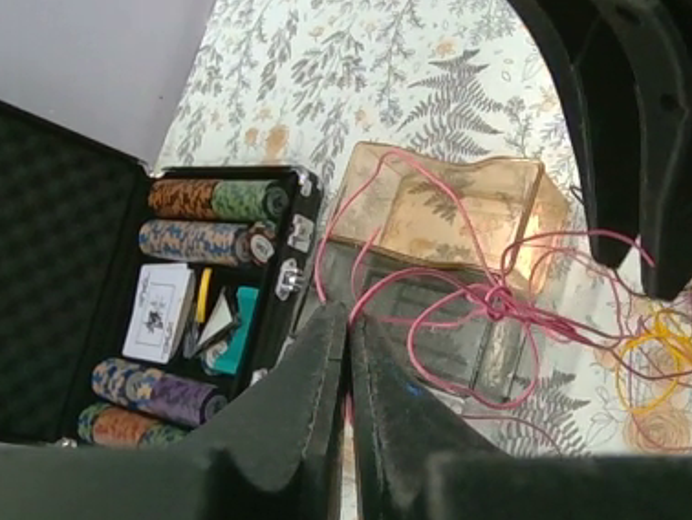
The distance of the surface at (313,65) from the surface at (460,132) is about 203 mm.
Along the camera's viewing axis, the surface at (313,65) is 717 mm out.
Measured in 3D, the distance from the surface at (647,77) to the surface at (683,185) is 39 mm.
